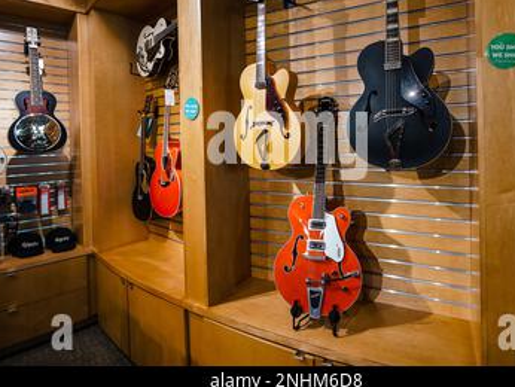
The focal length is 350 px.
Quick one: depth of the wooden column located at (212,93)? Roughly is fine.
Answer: 190 cm
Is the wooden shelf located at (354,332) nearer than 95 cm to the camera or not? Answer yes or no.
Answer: no
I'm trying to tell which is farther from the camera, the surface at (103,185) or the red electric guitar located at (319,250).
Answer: the surface at (103,185)
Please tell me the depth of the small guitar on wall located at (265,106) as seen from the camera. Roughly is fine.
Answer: 180 cm
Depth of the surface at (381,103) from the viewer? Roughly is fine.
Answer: 160 cm
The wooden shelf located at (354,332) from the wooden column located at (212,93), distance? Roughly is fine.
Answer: 138 cm
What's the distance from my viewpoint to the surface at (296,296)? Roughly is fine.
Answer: 169 cm
